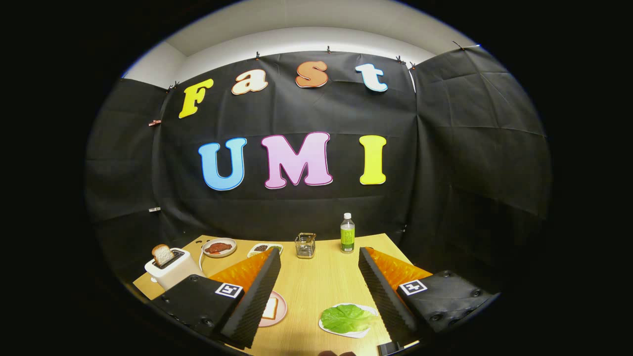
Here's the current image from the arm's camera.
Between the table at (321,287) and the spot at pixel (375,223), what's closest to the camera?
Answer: The table at (321,287).
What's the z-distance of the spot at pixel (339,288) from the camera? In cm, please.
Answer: Somewhere near 42.8 cm.
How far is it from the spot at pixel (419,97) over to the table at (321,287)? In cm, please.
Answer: Somewhere around 126.0 cm.
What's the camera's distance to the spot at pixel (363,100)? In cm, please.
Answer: The camera is 77.6 cm from the spot at pixel (363,100).
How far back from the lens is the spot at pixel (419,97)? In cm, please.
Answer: Close to 76.1 cm.
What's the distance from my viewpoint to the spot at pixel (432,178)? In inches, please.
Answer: Maybe 30.9 in.
